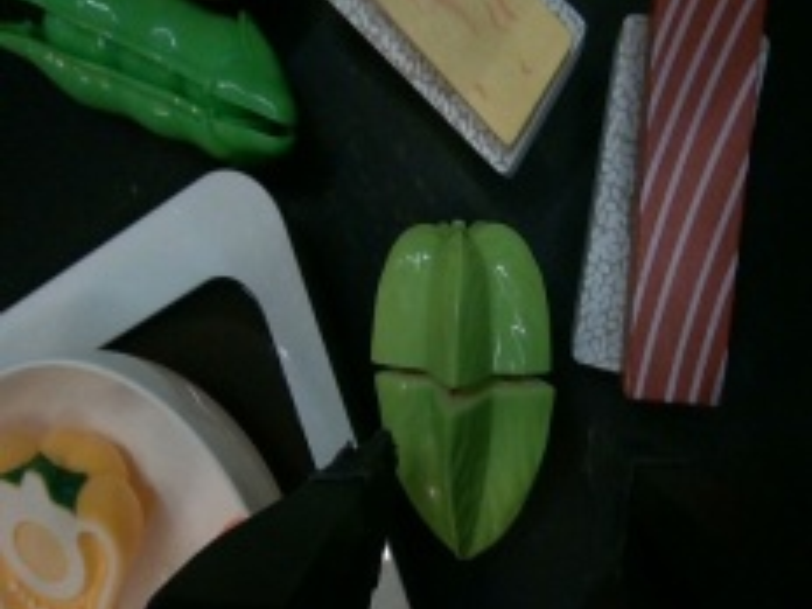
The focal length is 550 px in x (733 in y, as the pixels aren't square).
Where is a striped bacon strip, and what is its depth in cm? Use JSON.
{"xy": [708, 40], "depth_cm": 13.0}
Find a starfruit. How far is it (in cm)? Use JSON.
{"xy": [463, 320], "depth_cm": 13.9}
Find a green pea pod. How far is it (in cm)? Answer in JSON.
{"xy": [106, 36], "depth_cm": 15.6}
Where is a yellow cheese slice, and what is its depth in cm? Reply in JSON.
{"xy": [491, 36], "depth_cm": 13.4}
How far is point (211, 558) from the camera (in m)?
0.085
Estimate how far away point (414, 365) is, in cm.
14.7
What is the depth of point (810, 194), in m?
0.152
